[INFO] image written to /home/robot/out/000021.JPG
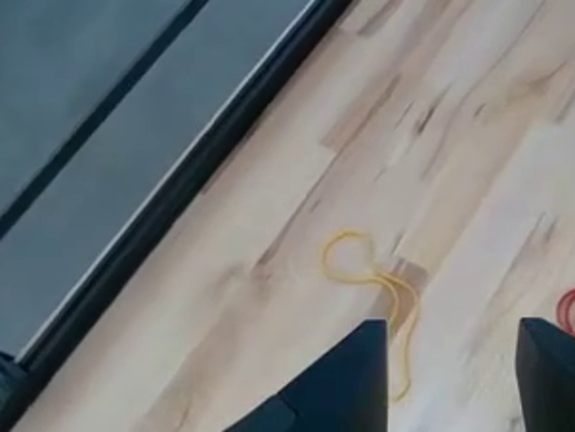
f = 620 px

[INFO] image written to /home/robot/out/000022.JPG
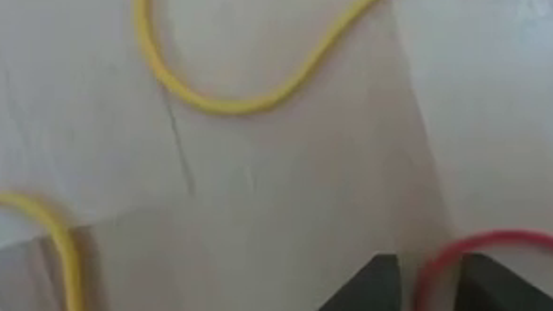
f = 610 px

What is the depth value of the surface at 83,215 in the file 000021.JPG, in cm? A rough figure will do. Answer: 197 cm
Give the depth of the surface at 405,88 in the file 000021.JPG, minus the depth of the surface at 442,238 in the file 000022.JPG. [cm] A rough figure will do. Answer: 42 cm
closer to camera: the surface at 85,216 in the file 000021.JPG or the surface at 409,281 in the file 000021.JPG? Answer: The surface at 409,281 in the file 000021.JPG
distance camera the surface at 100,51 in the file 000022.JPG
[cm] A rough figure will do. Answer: 11 cm
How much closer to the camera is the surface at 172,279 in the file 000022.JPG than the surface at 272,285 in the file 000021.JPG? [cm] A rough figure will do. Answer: 36 cm
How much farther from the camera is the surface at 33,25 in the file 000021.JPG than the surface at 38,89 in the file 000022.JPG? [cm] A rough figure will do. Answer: 250 cm
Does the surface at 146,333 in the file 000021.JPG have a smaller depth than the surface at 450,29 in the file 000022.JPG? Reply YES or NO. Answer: NO
